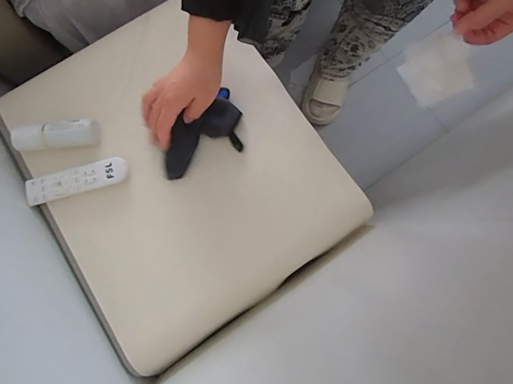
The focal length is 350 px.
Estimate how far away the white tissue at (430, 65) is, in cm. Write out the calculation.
Opposite edges: (407, 86), (470, 47)
Physical size across the line of sight ~ 8.8 cm
Apparent size = sqrt((470 - 407)**2 + (86 - 47)**2) = 74 px
Distance from the camera = focal length * physical size / apparent size = 350 * 8.8 / 74 = 41.6 cm
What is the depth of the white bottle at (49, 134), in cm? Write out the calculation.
Opposite edges: (10, 140), (100, 131)
Physical size across the line of sight ~ 13.3 cm
Apparent size = sqrt((100 - 10)**2 + (140 - 131)**2) = 90 px
Distance from the camera = focal length * physical size / apparent size = 350 * 13.3 / 90 = 51.7 cm
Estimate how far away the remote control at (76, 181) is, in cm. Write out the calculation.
Opposite edges: (25, 194), (128, 166)
Physical size across the line of sight ~ 15.7 cm
Apparent size = sqrt((128 - 25)**2 + (194 - 166)**2) = 107 px
Distance from the camera = focal length * physical size / apparent size = 350 * 15.7 / 107 = 51.4 cm
